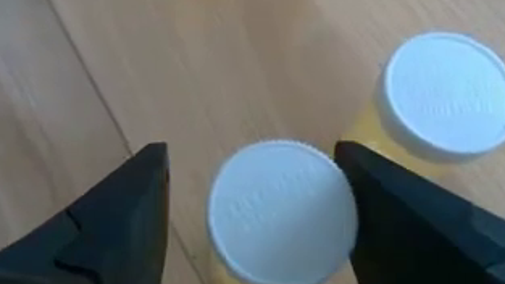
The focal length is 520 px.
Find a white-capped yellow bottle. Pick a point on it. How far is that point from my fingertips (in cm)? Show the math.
Where the fingertips would meet: at (261, 162), depth: about 10.9 cm
White-capped yellow bottle: at (438, 120), depth: about 10.0 cm
Forward = object depth - fingertip depth = 10.0 - 10.9 = -0.9 cm
Right of the fingertips: about 3.3 cm
Down from the fingertips: about -1.0 cm
Distance = sqrt(forward^2 + right^2 + down^2) = sqrt((-0.9)^2 + 3.3^2 + (-1.0)^2) = 3.6 cm
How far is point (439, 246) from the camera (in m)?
0.07
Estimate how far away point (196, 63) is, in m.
0.17
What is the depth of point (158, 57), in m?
0.17
